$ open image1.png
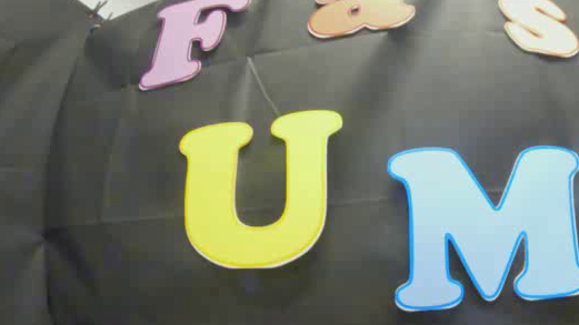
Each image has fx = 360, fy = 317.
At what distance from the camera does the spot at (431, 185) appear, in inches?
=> 22.7
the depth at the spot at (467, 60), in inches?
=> 25.0
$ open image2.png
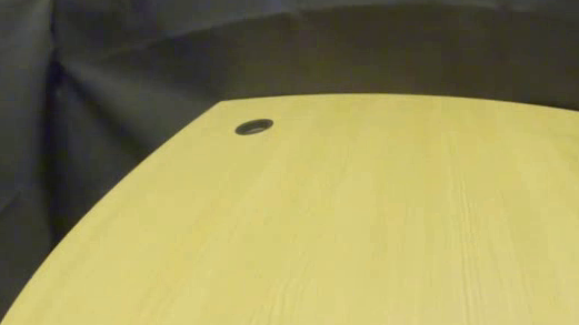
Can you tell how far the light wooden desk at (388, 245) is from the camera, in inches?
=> 10.5
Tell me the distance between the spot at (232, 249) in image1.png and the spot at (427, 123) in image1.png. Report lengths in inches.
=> 17.6
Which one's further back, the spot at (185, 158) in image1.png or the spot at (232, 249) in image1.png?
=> spot at (185, 158) in image1.png
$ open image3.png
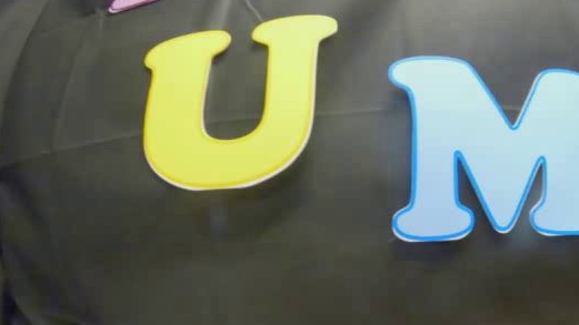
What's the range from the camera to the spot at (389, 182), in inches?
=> 20.1
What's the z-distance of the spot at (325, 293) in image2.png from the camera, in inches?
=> 9.2
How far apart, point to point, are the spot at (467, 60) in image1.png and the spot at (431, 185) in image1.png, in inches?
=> 12.4
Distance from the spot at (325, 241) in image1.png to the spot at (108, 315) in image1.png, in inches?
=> 22.4
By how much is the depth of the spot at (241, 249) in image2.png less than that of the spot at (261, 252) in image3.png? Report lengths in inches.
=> 9.1
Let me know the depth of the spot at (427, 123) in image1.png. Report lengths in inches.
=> 24.4
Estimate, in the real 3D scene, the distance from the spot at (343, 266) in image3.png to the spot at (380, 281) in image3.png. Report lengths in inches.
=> 2.4
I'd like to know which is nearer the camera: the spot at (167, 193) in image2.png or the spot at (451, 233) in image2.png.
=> spot at (451, 233) in image2.png
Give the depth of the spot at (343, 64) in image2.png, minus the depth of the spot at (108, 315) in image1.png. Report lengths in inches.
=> -4.1
